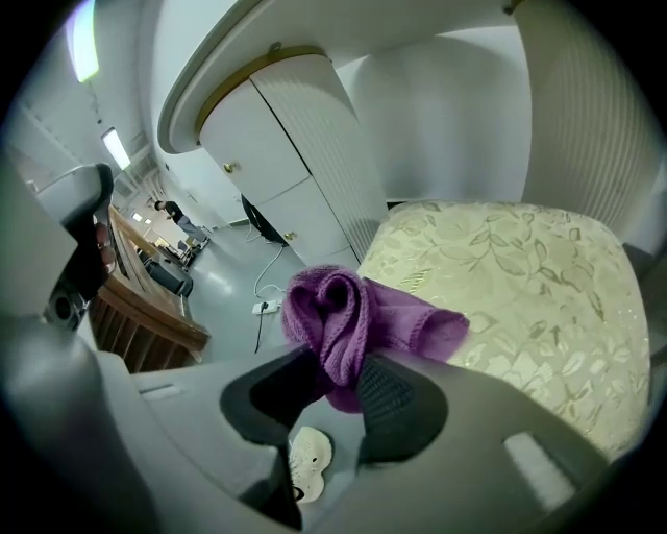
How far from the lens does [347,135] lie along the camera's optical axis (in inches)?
11.28

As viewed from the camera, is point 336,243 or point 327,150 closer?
point 327,150

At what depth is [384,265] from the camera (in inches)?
6.01

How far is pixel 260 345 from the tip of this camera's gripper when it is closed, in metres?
0.77

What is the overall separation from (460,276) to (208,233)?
4.38 meters

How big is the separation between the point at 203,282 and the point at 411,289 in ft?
7.24

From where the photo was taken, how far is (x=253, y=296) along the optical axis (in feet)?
3.12

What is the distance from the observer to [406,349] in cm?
8.6

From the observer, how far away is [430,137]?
0.43 metres

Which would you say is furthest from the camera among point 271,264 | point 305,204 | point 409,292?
point 271,264

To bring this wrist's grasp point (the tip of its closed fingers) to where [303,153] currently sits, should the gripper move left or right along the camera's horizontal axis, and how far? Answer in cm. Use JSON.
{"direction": "left", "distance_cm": 5.0}

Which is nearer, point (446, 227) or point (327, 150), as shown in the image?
point (446, 227)

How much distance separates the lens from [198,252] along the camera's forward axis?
269.6 cm

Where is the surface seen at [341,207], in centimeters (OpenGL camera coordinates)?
(1.8, 14.2, -36.5)

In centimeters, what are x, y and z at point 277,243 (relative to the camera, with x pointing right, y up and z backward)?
(-45.9, 18.7, -124.5)

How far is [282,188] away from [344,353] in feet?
1.09

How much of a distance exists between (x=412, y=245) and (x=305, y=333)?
12.7 centimetres

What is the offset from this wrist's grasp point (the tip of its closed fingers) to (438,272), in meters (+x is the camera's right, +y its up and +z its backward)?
(0.095, 0.048, -0.012)

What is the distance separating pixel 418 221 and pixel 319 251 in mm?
331

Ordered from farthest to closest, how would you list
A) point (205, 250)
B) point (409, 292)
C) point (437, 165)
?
point (205, 250) → point (437, 165) → point (409, 292)

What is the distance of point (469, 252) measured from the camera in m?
0.11

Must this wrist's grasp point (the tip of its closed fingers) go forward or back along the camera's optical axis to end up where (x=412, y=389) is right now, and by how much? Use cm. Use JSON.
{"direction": "back", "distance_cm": 5.7}

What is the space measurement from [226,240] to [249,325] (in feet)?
5.96

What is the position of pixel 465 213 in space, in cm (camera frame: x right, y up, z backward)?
(14.3, 5.8, -13.7)

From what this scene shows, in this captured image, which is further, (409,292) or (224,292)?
(224,292)

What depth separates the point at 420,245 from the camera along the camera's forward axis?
14.3 centimetres

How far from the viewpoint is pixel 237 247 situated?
5.405ft
